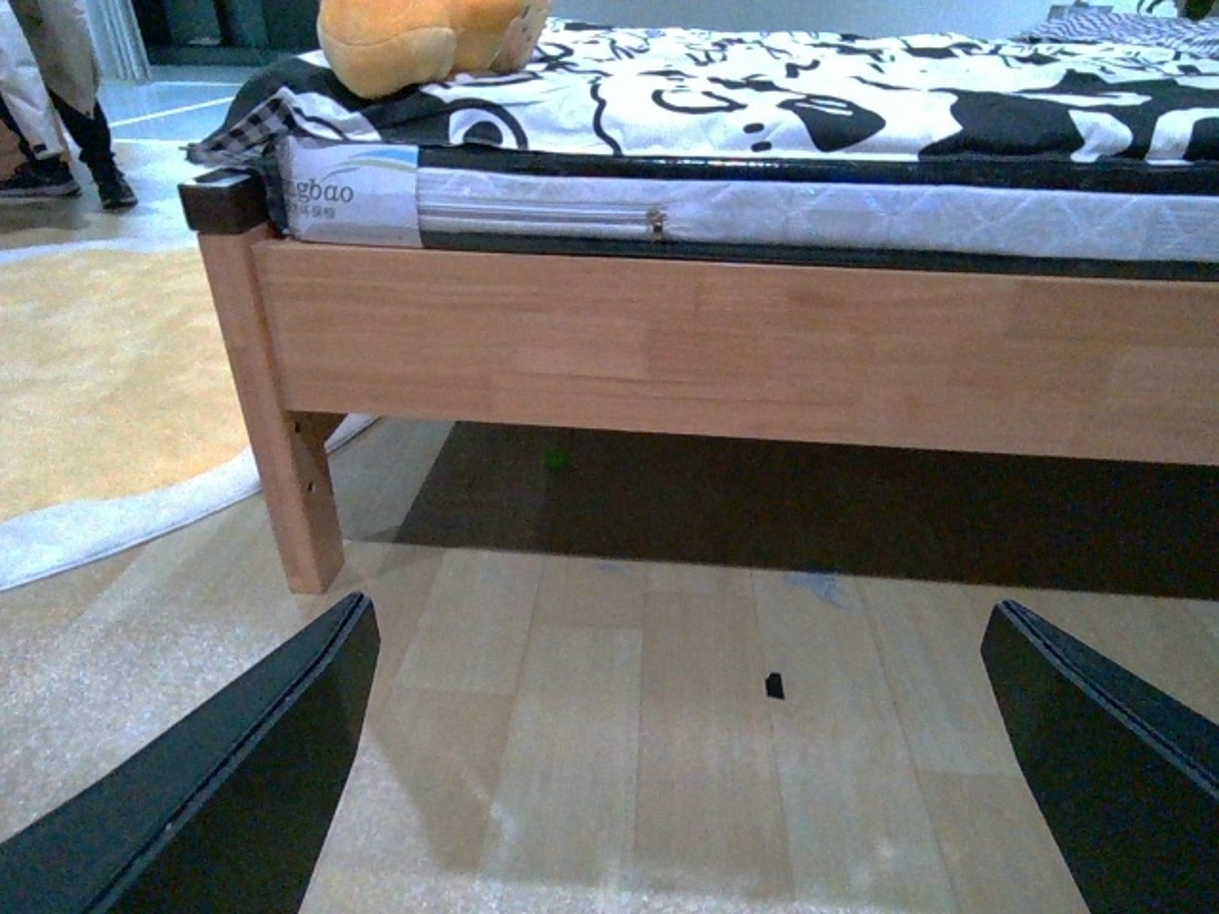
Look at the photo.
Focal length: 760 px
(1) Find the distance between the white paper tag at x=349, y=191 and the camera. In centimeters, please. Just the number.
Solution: 64.1
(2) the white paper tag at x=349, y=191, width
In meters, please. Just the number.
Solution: 0.083
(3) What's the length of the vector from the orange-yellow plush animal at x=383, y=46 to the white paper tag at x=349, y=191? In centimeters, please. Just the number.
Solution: 11.7
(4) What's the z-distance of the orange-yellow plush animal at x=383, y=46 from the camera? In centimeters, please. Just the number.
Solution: 61.0
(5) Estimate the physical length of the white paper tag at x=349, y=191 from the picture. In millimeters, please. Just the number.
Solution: 116
